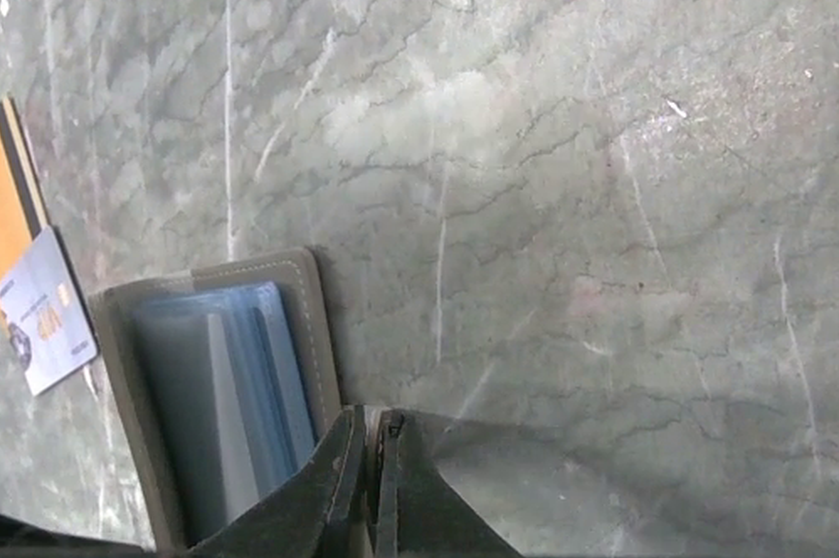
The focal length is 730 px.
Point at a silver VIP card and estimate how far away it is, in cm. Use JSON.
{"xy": [36, 291], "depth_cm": 30.5}
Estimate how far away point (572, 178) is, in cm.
13.0
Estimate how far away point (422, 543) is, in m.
0.080
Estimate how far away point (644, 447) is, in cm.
13.3
